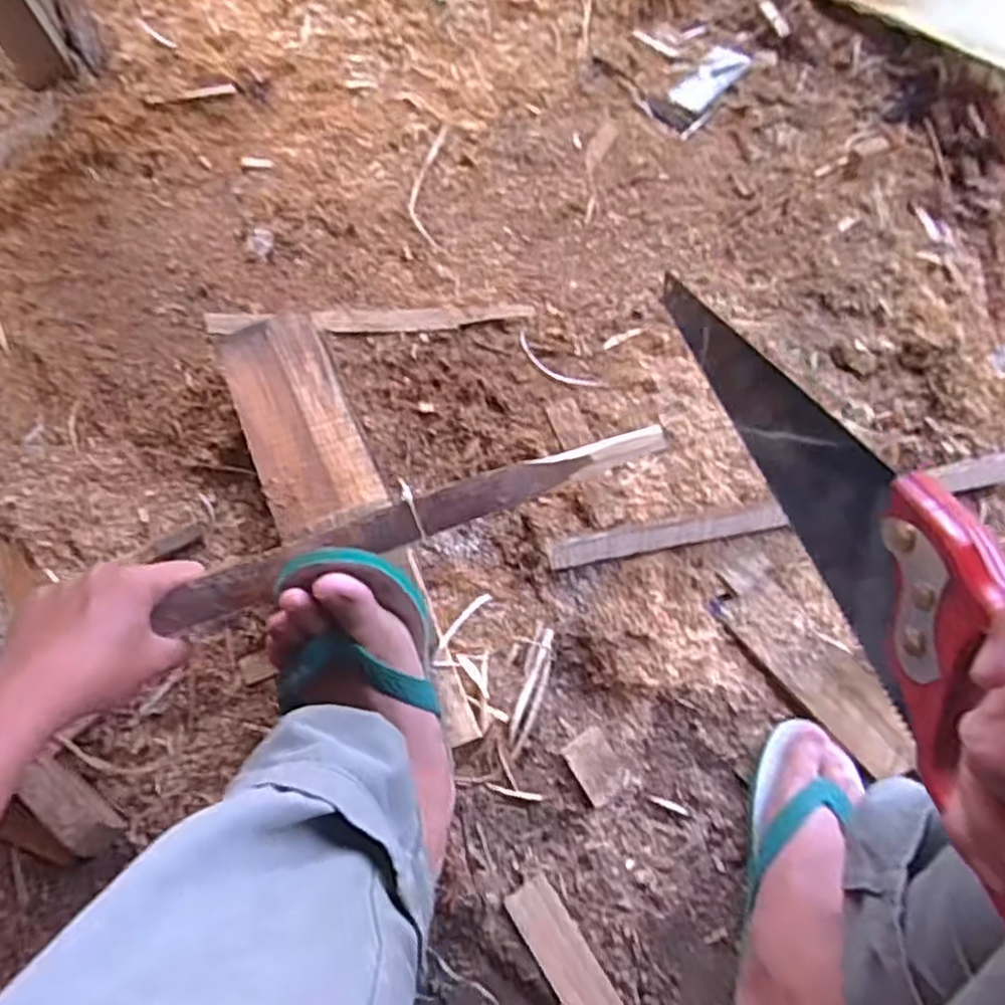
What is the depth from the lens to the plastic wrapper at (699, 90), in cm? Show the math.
Opposite edges: (661, 123), (748, 54)
Physical span across the view ≈ 12.3 cm
Apparent span = √((748 − 661)² + (123 − 54)²) = 111 px
Focal length ≈ 740 px
Depth = focal length × physical span / apparent span = 740 × 12.3 / 111 = 82.0 cm
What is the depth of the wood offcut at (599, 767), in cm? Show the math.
Opposite edges: (577, 735), (617, 797)
Physical span across the view ≈ 6.3 cm
Apparent span = √((617 − 577)² + (797 − 735)²) = 74 px
Depth = focal length × physical span / apparent span = 740 × 6.3 / 74 = 63.0 cm
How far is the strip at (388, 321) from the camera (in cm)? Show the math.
Opposite edges: (205, 325), (532, 316)
Physical span across the view ≈ 32.7 cm
Apparent span = √((532 − 205)² + (325 − 316)²) = 327 px
Depth = focal length × physical span / apparent span = 740 × 32.7 / 327 = 74.0 cm
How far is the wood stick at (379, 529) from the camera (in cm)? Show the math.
Opposite edges: (151, 621), (653, 425)
Physical span across the view ≈ 37.3 cm
Apparent span = √((653 − 151)² + (621 − 425)²) = 539 px
Depth = focal length × physical span / apparent span = 740 × 37.3 / 539 = 51.2 cm
